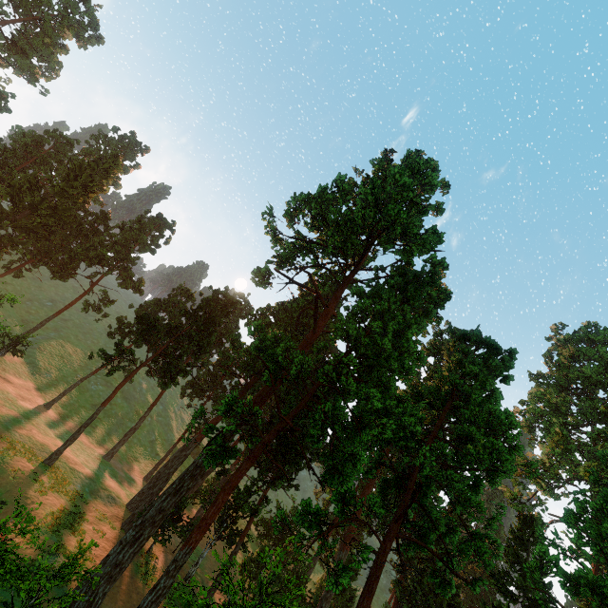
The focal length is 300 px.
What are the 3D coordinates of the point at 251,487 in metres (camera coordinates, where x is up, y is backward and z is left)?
(-17.04, -28.19, 4.89)

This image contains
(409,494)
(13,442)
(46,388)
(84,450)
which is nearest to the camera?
(409,494)

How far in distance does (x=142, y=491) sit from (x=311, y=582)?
4934 centimetres

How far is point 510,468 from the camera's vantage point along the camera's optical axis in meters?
16.0

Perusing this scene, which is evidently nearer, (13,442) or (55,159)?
(13,442)

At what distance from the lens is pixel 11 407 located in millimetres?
31953

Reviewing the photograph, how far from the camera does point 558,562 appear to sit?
11922mm

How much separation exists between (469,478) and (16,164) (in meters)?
66.7

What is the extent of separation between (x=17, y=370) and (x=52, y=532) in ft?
98.1

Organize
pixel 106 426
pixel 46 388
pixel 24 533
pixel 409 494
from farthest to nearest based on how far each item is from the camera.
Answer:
pixel 106 426 → pixel 46 388 → pixel 409 494 → pixel 24 533

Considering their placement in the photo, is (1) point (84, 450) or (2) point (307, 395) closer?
(2) point (307, 395)

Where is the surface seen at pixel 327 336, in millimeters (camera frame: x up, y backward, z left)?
(-4353, -40375, -3091)

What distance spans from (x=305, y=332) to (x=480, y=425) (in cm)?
2225

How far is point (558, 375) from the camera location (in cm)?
4794

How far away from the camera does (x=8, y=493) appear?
72.5 ft

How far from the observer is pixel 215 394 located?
4862 centimetres

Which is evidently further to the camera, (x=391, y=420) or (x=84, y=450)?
(x=84, y=450)

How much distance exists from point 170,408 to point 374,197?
68.2 meters

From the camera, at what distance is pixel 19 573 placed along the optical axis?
11.8 metres

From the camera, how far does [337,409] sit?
19109mm

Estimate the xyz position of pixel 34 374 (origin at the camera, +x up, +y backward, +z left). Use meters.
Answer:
(-10.29, -44.22, 39.18)

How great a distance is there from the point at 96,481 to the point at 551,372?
2601 inches

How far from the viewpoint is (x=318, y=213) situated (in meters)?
26.9
